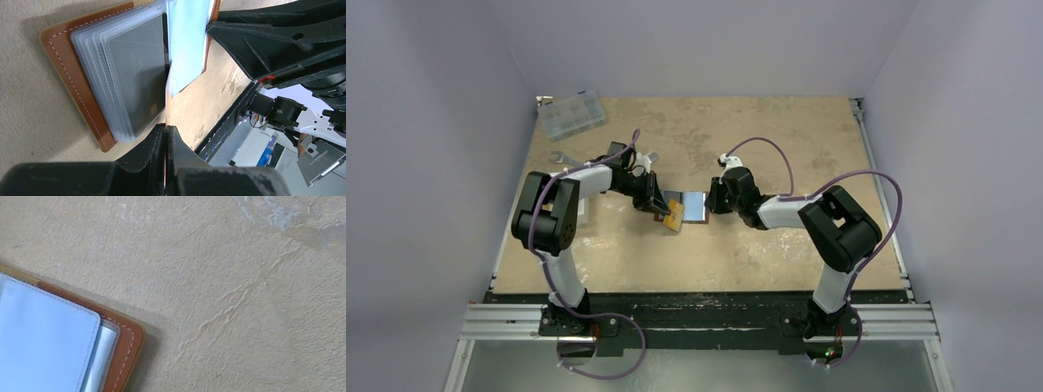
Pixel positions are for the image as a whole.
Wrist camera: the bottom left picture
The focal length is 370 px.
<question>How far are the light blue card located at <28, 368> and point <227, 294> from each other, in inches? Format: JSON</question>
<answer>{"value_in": 3.5}</answer>
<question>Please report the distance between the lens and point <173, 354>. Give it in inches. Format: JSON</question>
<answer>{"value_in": 5.9}</answer>
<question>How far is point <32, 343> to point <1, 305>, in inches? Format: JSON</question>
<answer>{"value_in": 0.9}</answer>
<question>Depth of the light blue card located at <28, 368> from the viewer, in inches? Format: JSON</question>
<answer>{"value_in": 6.0}</answer>
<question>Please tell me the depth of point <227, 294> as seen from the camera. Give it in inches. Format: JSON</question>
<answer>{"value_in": 5.9}</answer>
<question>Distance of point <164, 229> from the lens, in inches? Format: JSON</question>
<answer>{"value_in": 6.3}</answer>
